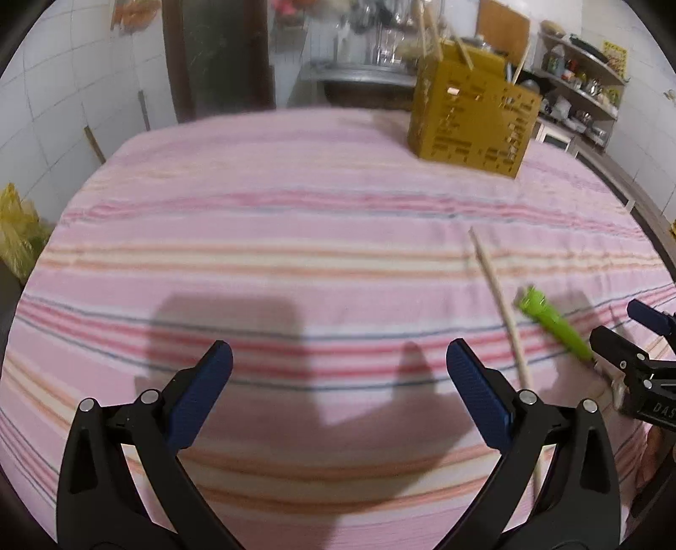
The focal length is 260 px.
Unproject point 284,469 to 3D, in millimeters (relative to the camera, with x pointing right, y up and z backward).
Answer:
(-24, -93, -93)

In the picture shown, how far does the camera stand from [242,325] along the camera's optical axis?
0.462ft

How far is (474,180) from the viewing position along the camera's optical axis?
10.28 inches

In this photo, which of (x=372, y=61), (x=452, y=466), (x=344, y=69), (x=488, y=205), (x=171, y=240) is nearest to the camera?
(x=452, y=466)

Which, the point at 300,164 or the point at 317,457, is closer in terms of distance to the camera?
the point at 317,457

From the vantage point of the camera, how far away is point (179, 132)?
33.4 cm

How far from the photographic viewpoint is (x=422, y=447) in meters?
0.101

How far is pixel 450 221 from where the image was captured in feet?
0.685

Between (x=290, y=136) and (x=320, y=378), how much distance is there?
0.964 feet

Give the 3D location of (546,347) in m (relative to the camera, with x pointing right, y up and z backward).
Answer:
(0.145, -0.054, -0.133)

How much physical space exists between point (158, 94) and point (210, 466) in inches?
73.41

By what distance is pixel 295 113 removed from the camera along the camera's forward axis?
37.3 cm

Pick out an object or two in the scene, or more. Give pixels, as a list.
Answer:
- yellow bag (17, 237)
- white tiled wall (64, 106)

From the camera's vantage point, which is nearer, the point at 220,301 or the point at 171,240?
the point at 220,301

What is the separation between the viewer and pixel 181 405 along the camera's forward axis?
0.062m

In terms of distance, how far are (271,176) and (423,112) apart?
0.194 m

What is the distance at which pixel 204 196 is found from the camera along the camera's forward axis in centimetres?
21.7

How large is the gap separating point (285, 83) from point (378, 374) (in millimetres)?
1580
